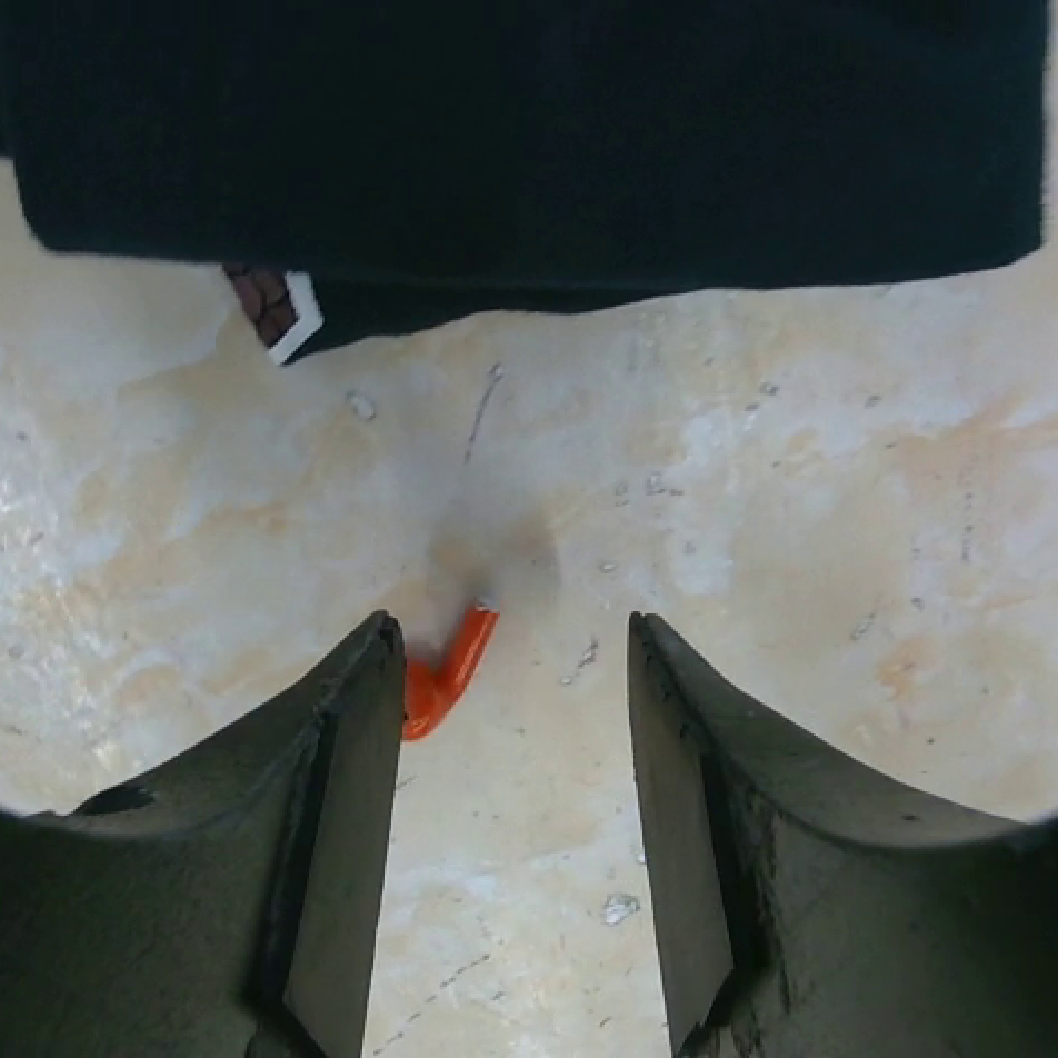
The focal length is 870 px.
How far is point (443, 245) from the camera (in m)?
0.12
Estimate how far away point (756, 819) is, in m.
0.07
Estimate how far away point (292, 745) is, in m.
0.09
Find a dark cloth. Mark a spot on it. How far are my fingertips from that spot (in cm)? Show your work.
Where the fingertips would meet: at (517, 638), depth ≈ 14.9 cm
Dark cloth: at (452, 156), depth ≈ 11.0 cm
Forward = object depth − fingertip depth = 11.0 − 14.9 = -3.9 cm
Right of the fingertips ≈ -0.8 cm
Down from the fingertips ≈ -6.6 cm
Distance = √(forward² + right² + down²) = √((-3.9)² + (-0.8)² + (-6.6)²) = 7.7 cm
